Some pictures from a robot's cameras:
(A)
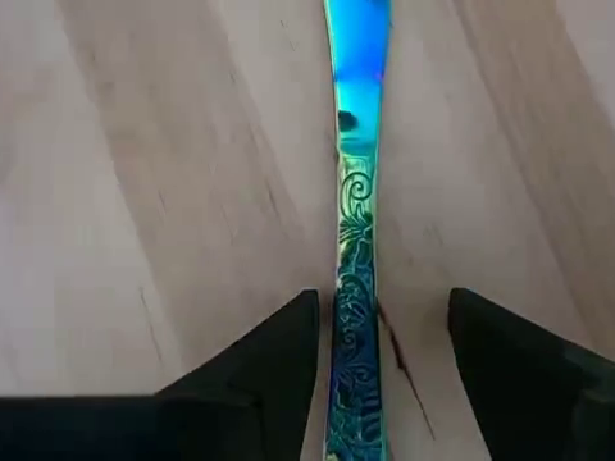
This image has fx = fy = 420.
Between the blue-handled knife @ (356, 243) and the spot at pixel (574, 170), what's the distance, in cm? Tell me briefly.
My estimate is 6.1 centimeters.
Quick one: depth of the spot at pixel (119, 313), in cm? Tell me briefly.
Roughly 11.6 centimeters.
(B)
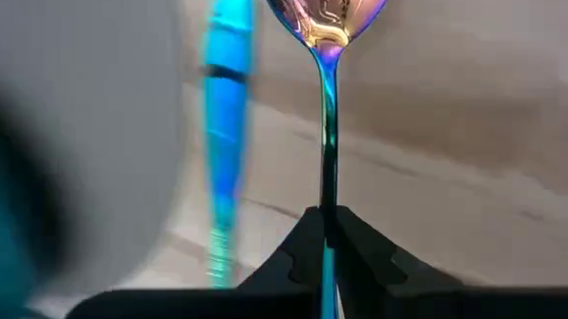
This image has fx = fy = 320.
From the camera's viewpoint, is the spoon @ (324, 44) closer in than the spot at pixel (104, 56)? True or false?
True
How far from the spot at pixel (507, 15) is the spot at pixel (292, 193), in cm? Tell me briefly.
Around 10.3 centimeters.
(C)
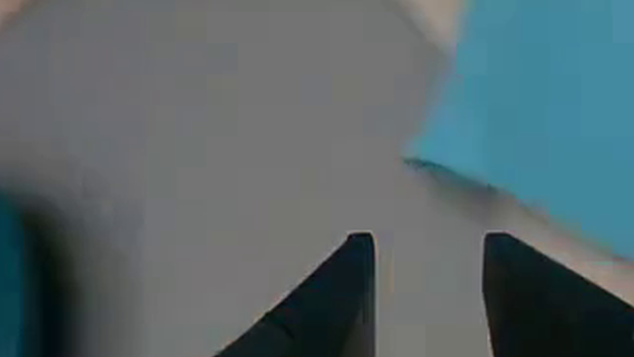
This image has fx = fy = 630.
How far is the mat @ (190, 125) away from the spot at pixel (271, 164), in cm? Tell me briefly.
About 5.2 centimeters apart.
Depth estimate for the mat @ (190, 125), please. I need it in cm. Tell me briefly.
Maybe 29.3 centimeters.
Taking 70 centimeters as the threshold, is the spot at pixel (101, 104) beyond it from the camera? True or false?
False
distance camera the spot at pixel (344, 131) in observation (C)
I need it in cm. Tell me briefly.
25.1 centimeters or so.
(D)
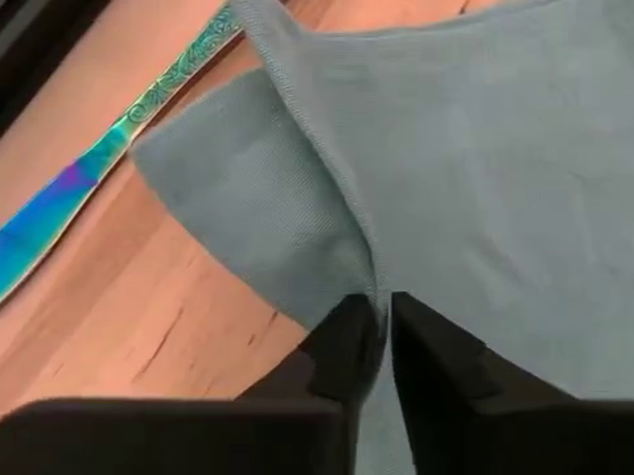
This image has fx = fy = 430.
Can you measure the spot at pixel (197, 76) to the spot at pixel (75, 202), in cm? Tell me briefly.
Somewhere around 6.7 centimeters.
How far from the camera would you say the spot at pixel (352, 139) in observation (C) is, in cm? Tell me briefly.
Around 24.8 centimeters.
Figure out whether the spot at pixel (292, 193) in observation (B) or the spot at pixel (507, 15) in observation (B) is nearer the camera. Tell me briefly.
The spot at pixel (507, 15) in observation (B) sits closer.
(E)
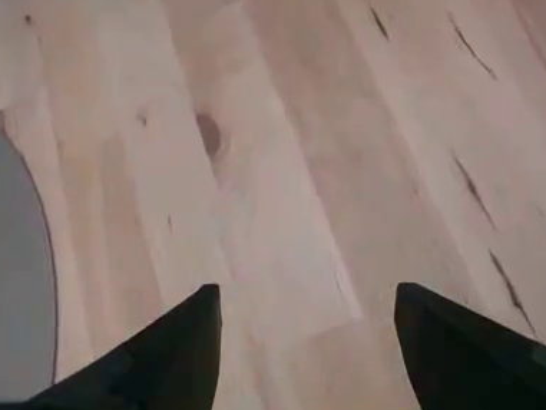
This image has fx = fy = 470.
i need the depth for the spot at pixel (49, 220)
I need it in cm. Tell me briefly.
25.7 centimeters from the camera.
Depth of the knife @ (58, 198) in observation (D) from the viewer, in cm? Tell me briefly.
16.2 centimeters from the camera.
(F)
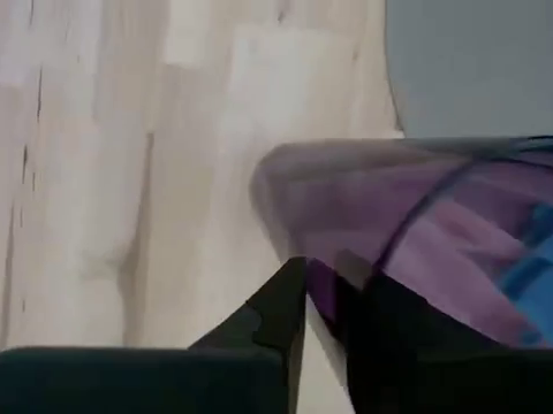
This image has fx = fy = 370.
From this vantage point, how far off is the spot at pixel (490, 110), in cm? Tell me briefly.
27.1 centimeters or so.
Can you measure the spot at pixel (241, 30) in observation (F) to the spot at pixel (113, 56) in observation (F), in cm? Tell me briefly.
~8.7 centimeters
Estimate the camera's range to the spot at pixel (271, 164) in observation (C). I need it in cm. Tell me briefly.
26.4 centimeters.
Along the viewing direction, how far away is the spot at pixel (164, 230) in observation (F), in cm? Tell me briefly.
The spot at pixel (164, 230) in observation (F) sits about 26.7 centimeters away.
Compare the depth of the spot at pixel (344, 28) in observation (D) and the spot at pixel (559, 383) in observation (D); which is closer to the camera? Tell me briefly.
The spot at pixel (559, 383) in observation (D) is in front.
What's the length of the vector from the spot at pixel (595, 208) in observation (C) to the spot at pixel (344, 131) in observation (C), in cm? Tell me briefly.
roughly 10.0 centimeters
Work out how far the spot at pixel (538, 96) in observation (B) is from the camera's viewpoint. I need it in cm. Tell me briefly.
About 10.1 centimeters.
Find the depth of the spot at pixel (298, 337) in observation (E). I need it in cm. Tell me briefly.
Close to 19.5 centimeters.
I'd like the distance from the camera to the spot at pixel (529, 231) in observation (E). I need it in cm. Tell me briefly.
That's 18.0 centimeters.
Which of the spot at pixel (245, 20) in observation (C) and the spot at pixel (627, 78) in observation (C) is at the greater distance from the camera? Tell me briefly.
The spot at pixel (245, 20) in observation (C), I'd say.
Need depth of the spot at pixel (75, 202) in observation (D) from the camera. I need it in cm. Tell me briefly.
16.1 centimeters from the camera.
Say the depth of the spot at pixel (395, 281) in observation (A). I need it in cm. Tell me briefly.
Around 10.7 centimeters.
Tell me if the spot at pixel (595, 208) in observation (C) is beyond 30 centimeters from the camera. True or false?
False
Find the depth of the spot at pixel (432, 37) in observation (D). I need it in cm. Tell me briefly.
Estimated at 16.5 centimeters.
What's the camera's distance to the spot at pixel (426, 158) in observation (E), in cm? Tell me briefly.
It's about 20.0 centimeters away.
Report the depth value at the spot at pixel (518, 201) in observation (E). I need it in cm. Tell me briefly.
It's roughly 18.4 centimeters from the lens.
